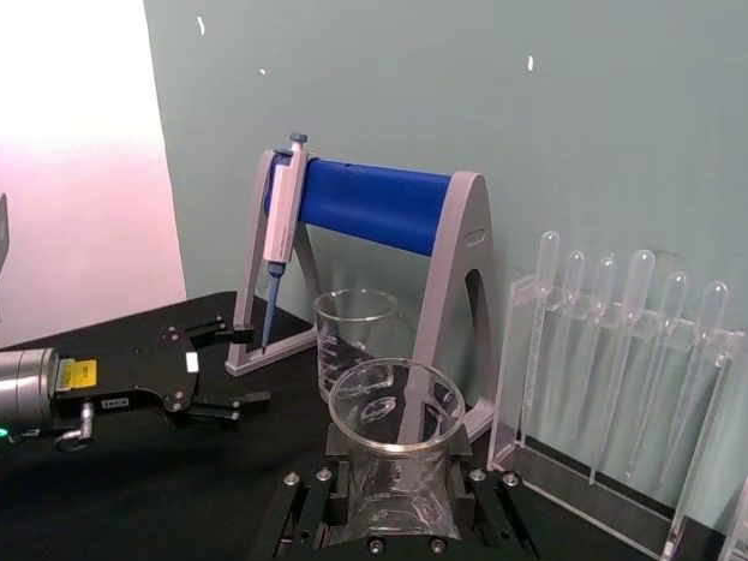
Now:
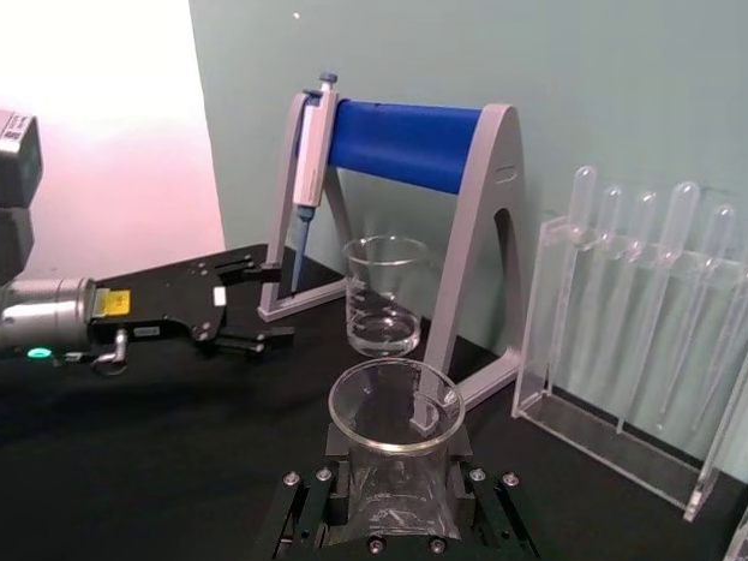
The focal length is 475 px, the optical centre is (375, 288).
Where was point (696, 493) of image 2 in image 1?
[669, 543]
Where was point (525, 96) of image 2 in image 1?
[489, 160]
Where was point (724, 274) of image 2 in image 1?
[682, 334]
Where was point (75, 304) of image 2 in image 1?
[37, 379]
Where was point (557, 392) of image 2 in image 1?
[530, 442]
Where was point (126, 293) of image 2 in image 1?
[92, 363]
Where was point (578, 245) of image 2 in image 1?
[545, 305]
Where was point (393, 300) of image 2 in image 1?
[364, 351]
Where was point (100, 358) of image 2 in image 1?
[65, 435]
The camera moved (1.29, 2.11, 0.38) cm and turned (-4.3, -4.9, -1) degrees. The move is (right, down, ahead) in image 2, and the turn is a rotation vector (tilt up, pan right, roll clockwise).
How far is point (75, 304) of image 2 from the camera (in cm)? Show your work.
Match in image 1: (37, 379)
Lens distortion: small
Corrected for the turn = (37, 379) rotated by (4.3, 4.9, 1) degrees = (97, 333)
Shift in y = 333 - 304 = 29 px
Pixels from centre = 333 - 288 = 45 px
Depth = (focal length × move down - pixels from centre × move ahead) / shift = (475 × 2.11 - 45 × 0.38) / 29 = (1002.25 - 17.1) / 29 = 985.15 / 29 = 34.0 cm
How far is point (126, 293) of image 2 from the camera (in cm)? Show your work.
Match in image 1: (92, 363)
Lens distortion: small
Corrected for the turn = (92, 363) rotated by (4.3, 4.9, 1) degrees = (146, 320)
Shift in y = 320 - 293 = 27 px
Pixels from centre = 320 - 288 = 32 px
Depth = (focal length × move down - pixels from centre × move ahead) / shift = (475 × 2.11 - 32 × 0.38) / 27 = (1002.25 - 12.16) / 27 = 990.09 / 27 = 36.7 cm
